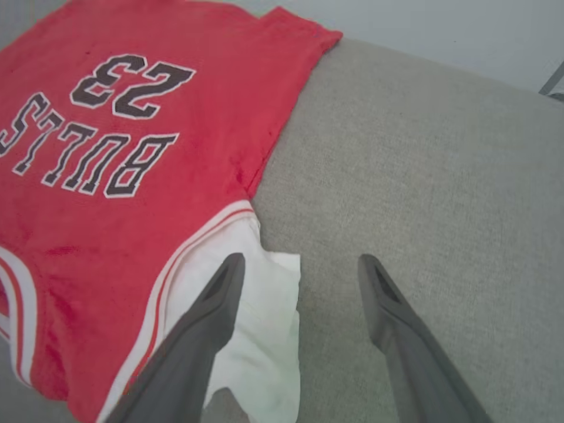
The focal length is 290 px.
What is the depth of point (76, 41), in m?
0.31
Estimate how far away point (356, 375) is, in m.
0.17
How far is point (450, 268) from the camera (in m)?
0.20
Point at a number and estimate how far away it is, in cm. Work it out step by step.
Position in the image: (118, 190)
Edges: (113, 197), (161, 135)
Span in pixels = √((161 − 113)² + (197 − 135)²) = 78 px
Actual span ≈ 6.4 cm
Depth = focal length × actual span ÷ span in pixels = 290 × 6.4 ÷ 78 = 23.8 cm
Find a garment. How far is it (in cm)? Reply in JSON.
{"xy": [100, 138], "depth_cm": 24.0}
